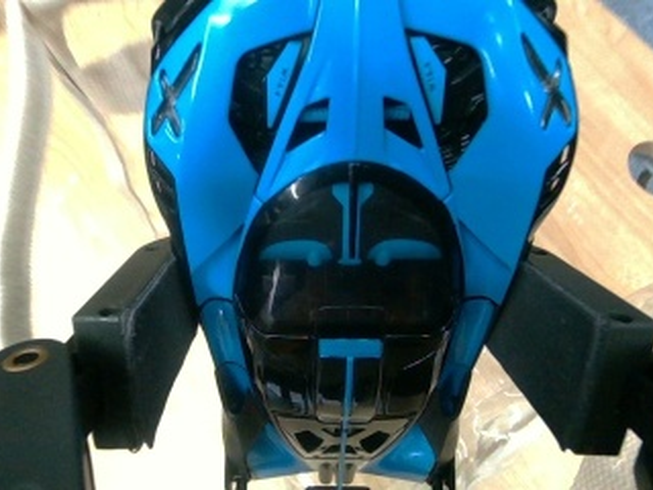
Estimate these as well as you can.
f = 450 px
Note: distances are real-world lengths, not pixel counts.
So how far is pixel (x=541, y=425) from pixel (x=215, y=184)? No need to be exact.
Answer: As the crow flies, pixel (x=541, y=425) to pixel (x=215, y=184) is 0.30 metres.
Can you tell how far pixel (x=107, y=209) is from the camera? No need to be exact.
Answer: Seen from the camera, pixel (x=107, y=209) lies at a depth of 0.31 metres.
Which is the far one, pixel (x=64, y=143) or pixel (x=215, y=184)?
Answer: When pixel (x=64, y=143) and pixel (x=215, y=184) are compared by camera distance, the farther is pixel (x=64, y=143).
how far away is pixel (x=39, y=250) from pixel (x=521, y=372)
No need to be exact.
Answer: Measured in 3D, the distance from pixel (x=521, y=372) to pixel (x=39, y=250) is 0.32 metres.
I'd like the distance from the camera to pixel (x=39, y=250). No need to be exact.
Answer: From the viewpoint of this photo, pixel (x=39, y=250) is 0.30 metres away.
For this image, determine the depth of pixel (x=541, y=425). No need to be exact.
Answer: The distance from the camera to pixel (x=541, y=425) comes out to 0.29 metres.
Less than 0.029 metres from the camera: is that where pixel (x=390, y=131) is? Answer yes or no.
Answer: No.
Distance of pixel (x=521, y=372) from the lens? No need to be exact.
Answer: From where the picture was taken, pixel (x=521, y=372) is about 0.09 metres away.
